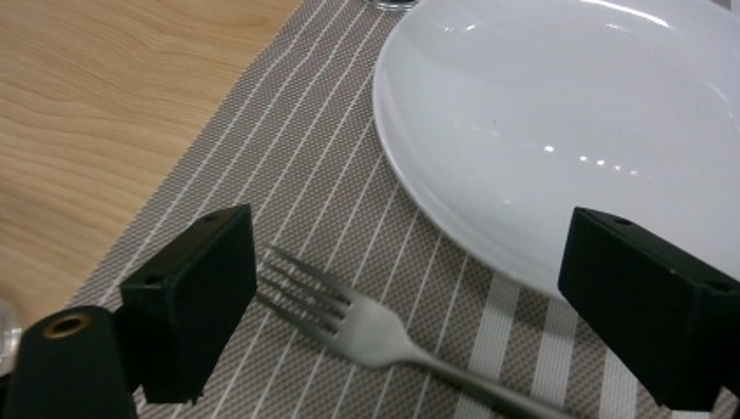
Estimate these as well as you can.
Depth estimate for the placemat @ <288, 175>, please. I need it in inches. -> around 6.9 in
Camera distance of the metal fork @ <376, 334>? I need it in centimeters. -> around 14.0 cm
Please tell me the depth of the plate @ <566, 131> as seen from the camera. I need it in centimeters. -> around 18.1 cm
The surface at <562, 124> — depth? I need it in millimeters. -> around 183 mm
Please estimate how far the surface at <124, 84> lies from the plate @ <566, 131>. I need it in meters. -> around 0.231 m
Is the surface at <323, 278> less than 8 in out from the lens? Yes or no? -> yes
